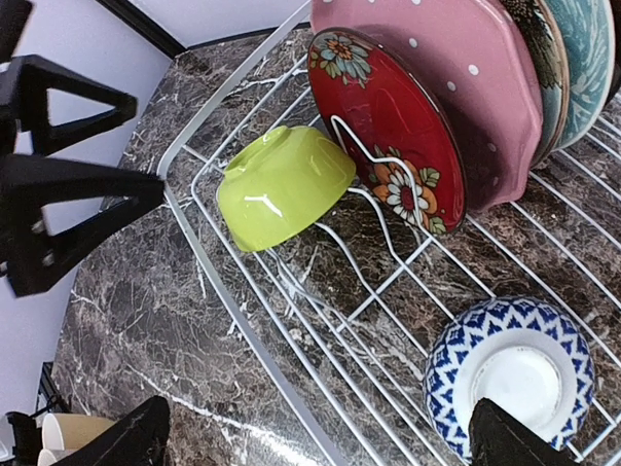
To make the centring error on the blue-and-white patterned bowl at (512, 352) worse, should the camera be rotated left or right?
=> Left.
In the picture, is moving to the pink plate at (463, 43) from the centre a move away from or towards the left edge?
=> Away from.
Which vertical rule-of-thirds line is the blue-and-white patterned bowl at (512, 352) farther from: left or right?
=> Left.
